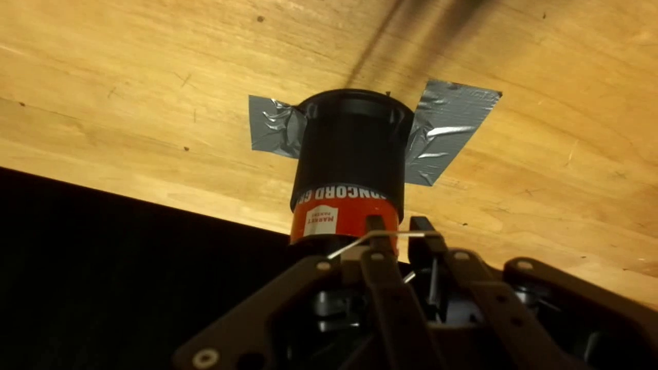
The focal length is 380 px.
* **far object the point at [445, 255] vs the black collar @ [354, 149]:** the black collar @ [354, 149]
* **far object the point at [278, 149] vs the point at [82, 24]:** the point at [278, 149]
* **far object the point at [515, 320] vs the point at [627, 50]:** the point at [627, 50]
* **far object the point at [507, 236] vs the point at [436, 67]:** the point at [507, 236]
